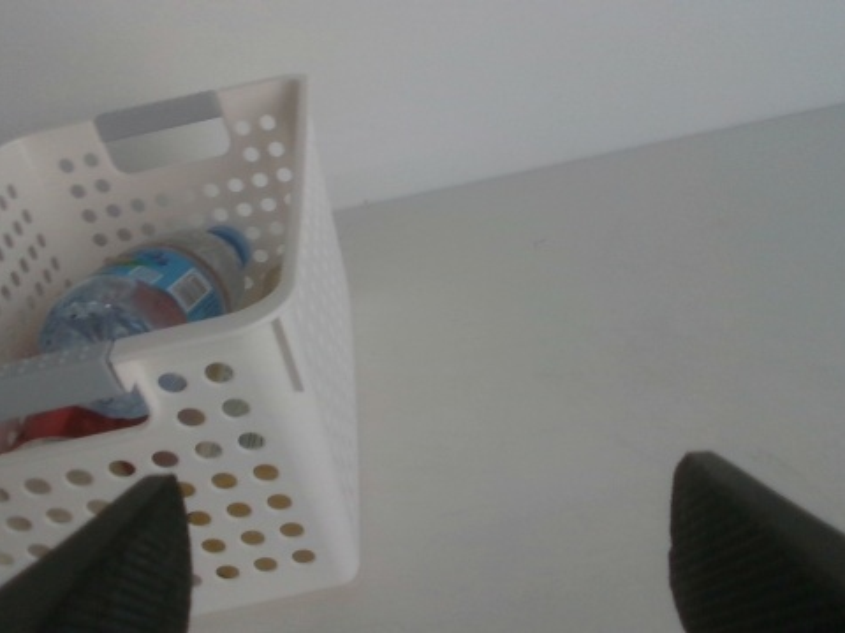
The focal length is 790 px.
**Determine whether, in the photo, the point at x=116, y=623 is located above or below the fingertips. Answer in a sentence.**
The point at x=116, y=623 appears below the fingertips in the photo.

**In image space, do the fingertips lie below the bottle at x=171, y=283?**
Yes.

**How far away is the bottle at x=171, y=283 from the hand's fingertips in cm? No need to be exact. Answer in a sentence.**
The bottle at x=171, y=283 is 28 centimeters away.

